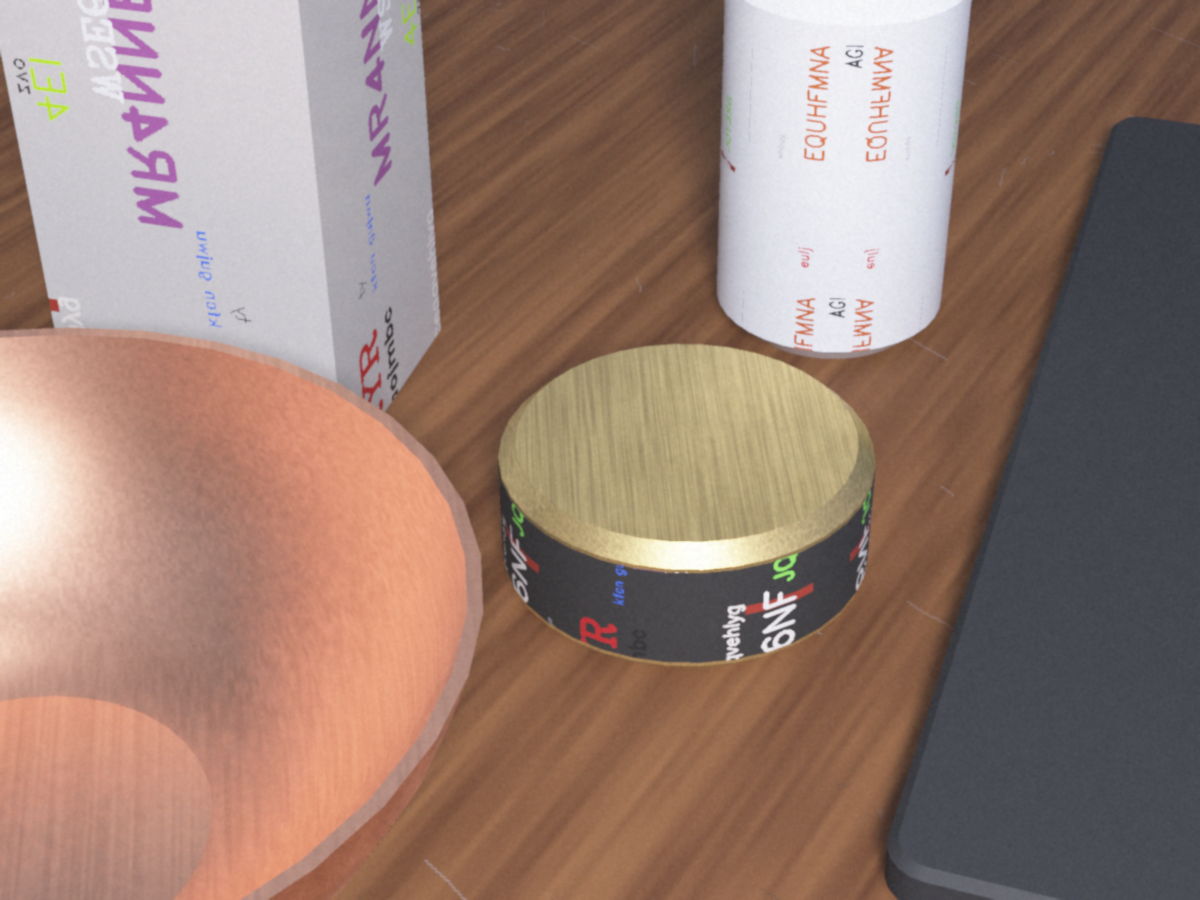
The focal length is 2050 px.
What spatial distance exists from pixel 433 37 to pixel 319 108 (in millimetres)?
271

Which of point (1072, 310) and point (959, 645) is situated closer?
point (959, 645)

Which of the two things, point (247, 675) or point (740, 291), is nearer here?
point (247, 675)

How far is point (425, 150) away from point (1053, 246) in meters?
0.19

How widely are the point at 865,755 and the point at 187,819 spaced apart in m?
0.14

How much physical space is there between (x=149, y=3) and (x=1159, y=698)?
0.862 feet

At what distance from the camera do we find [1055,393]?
20.31 inches

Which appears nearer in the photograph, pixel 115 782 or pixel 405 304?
pixel 115 782

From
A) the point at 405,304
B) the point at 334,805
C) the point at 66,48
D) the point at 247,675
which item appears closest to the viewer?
the point at 334,805

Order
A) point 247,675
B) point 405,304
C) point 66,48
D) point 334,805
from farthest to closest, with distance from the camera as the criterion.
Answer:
point 405,304 → point 66,48 → point 247,675 → point 334,805

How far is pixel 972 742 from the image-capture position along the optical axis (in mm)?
415

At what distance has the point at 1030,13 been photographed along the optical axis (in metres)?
0.73

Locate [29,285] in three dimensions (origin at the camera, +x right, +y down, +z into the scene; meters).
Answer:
(-0.163, -0.047, 0.587)

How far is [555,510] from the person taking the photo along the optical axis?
1.449 ft

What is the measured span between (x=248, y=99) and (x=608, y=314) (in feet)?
0.48

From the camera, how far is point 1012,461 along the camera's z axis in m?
0.49

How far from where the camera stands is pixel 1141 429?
50.3 centimetres

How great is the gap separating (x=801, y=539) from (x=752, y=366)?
0.06m

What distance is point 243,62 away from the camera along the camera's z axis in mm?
452

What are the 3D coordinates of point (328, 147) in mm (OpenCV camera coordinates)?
(-62, -69, 468)

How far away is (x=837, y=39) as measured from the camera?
49.2 centimetres

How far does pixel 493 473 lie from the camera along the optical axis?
0.51 meters

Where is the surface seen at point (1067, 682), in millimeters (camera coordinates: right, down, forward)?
(98, 49, 429)
